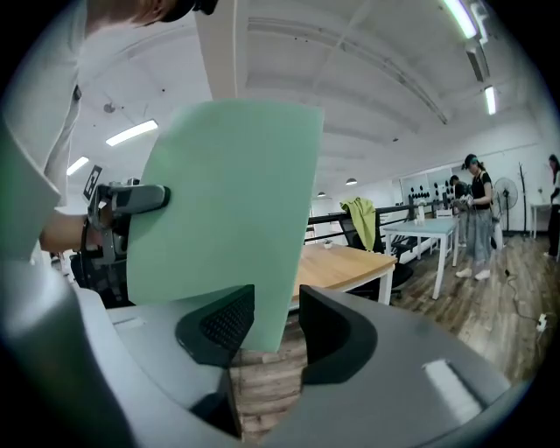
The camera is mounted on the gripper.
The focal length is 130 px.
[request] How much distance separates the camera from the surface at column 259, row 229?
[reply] around 12.3 centimetres
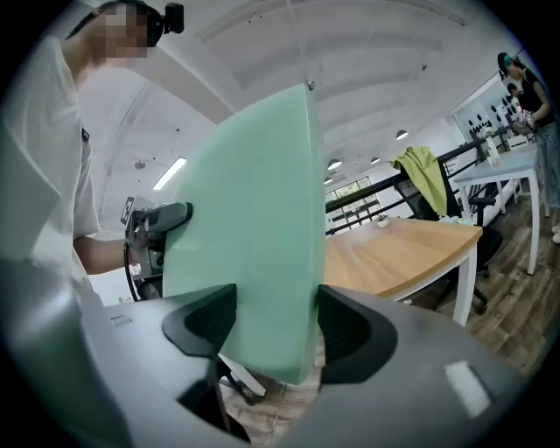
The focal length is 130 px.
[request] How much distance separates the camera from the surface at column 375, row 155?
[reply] around 559.9 centimetres
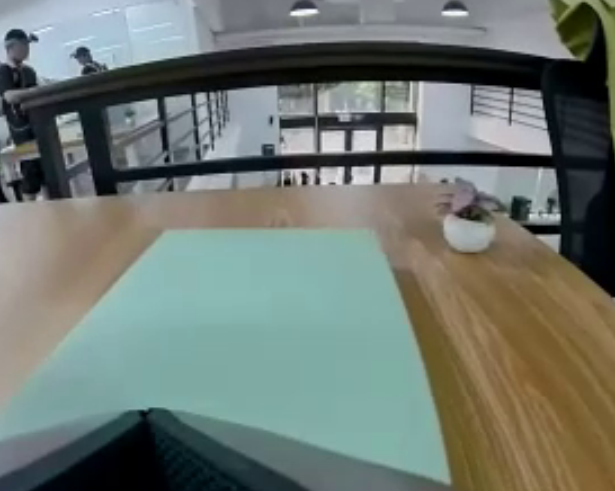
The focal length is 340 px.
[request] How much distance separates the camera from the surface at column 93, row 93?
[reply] around 59.5 centimetres
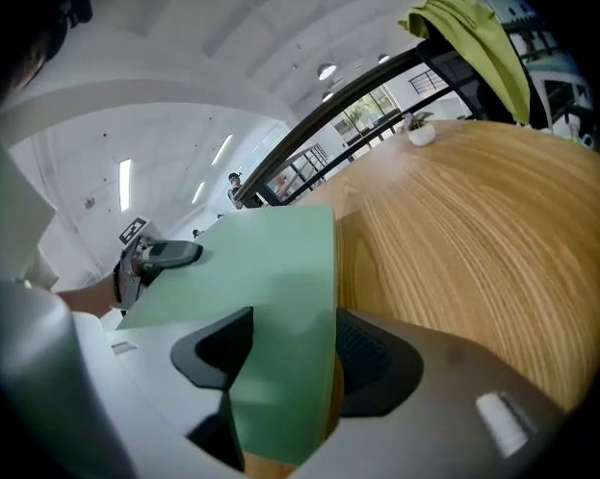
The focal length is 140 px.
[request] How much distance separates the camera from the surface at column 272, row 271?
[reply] around 12.3 centimetres
